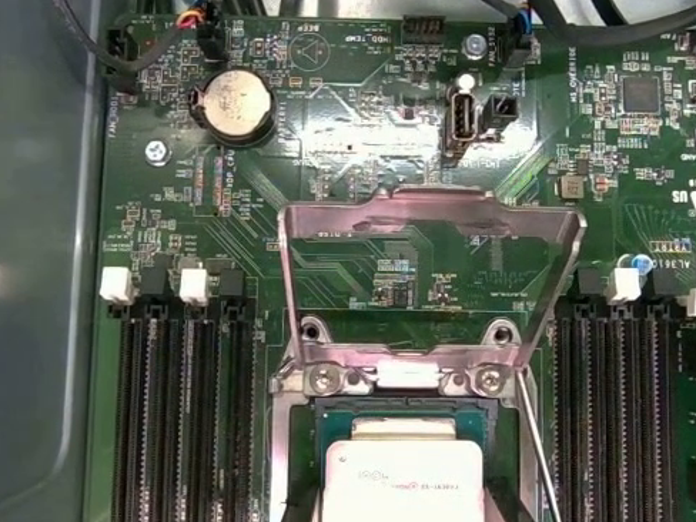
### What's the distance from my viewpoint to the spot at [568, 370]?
16.2 centimeters

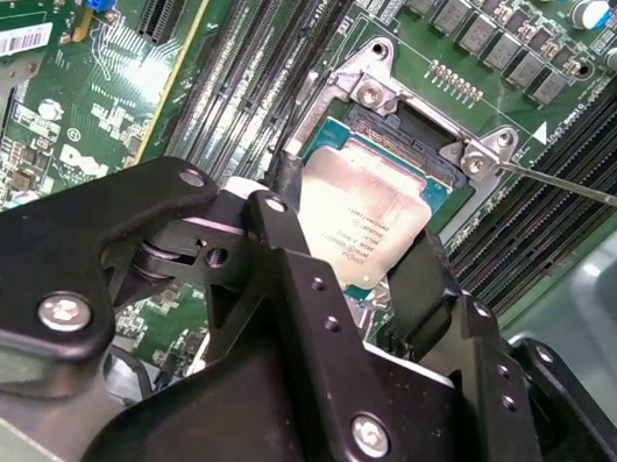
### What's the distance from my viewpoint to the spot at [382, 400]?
7.0 centimeters

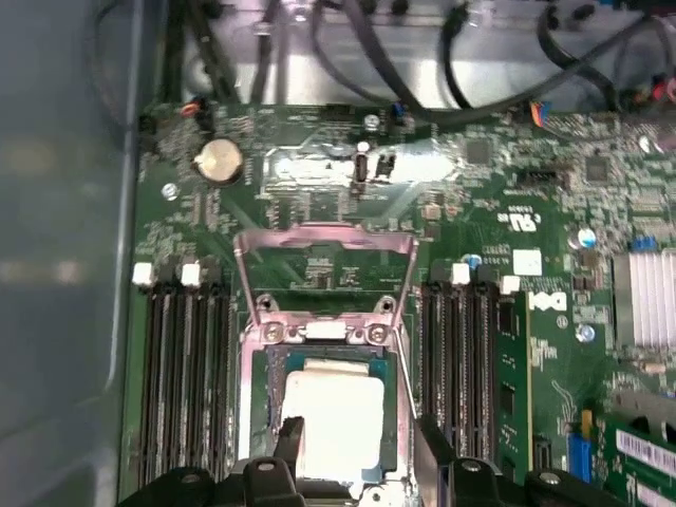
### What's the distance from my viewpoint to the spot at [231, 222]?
19.7 centimeters

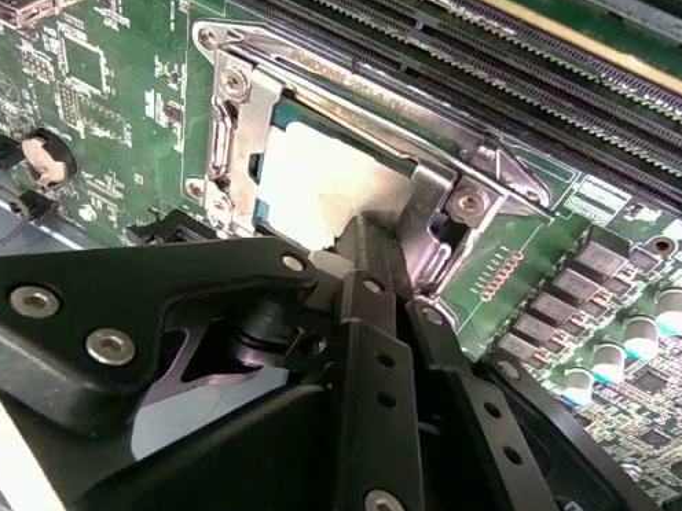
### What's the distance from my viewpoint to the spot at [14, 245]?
23.1 centimeters

